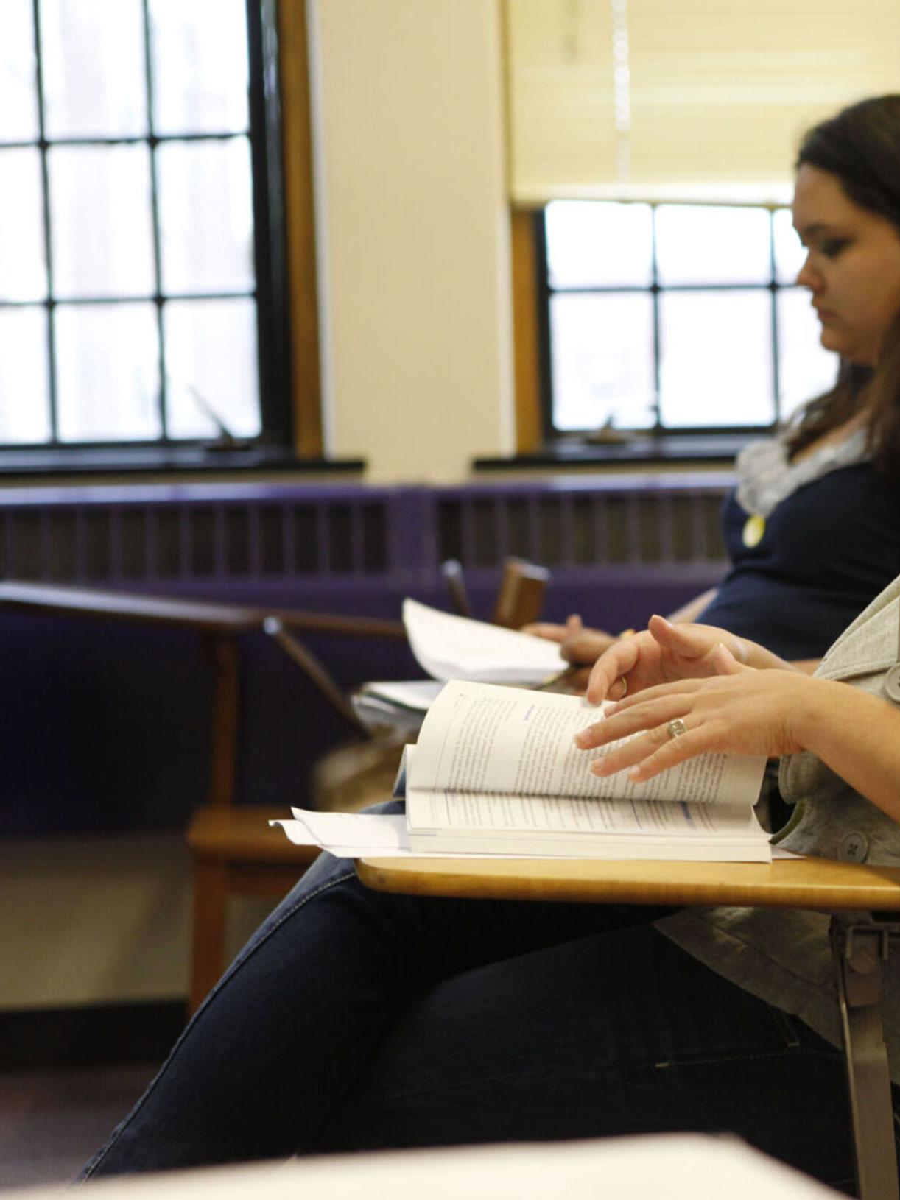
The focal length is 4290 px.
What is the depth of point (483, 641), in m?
3.846
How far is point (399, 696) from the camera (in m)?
3.690
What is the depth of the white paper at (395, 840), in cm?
308.5
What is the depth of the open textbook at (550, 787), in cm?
315.3
